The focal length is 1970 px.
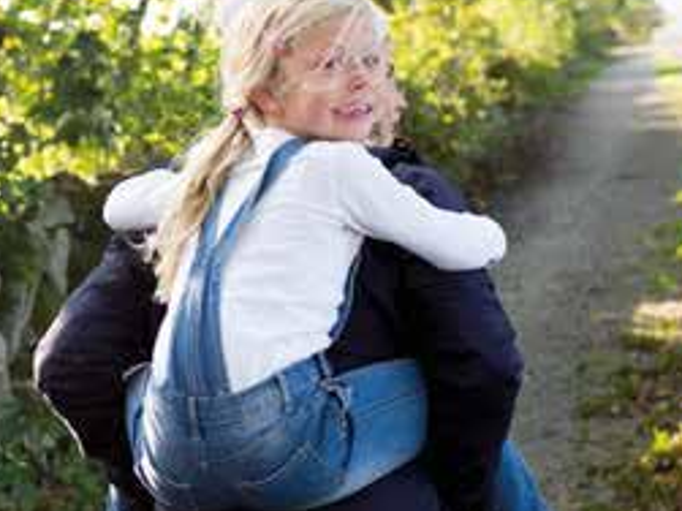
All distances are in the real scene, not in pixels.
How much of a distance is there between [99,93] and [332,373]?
18.6 feet

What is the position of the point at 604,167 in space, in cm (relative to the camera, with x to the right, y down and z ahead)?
(279, -94, 2133)

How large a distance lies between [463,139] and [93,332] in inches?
593

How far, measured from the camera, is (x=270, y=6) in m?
3.00

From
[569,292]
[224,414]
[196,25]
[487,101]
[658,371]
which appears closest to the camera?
[224,414]

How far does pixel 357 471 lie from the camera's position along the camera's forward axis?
2866 mm

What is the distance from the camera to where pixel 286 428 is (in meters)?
2.79

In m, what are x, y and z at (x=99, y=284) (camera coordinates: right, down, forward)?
(-0.39, 0.05, 3.16)

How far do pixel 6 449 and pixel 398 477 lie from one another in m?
5.19

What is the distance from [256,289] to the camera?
285cm

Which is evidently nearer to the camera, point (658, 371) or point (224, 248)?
point (224, 248)

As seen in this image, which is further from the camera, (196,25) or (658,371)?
(658,371)

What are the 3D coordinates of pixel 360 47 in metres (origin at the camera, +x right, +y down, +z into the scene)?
(0.03, -0.31, 3.00)

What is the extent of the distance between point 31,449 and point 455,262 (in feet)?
18.0

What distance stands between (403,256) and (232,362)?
0.31 meters

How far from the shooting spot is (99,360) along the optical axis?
3.11 meters

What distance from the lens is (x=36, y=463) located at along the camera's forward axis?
8276mm

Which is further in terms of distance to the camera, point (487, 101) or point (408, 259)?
point (487, 101)

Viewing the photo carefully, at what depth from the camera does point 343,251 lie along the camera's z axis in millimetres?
2896

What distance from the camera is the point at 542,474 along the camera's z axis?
9.41 metres

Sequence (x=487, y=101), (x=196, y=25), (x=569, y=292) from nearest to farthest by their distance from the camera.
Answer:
(x=196, y=25)
(x=569, y=292)
(x=487, y=101)

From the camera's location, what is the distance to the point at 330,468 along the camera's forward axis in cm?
283

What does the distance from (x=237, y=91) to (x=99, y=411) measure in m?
0.56
